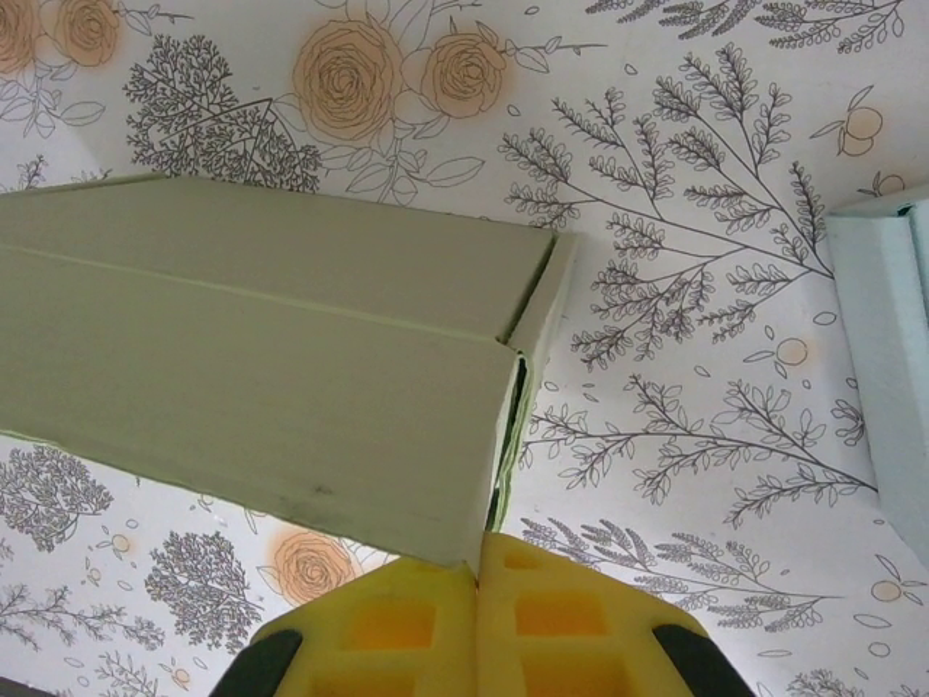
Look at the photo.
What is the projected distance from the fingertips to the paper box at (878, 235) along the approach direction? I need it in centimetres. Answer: Close to 6.1 cm.
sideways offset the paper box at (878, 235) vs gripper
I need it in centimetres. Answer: 9.7 cm to the right, approximately.
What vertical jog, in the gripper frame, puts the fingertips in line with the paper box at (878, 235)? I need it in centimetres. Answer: About 4.0 cm up.
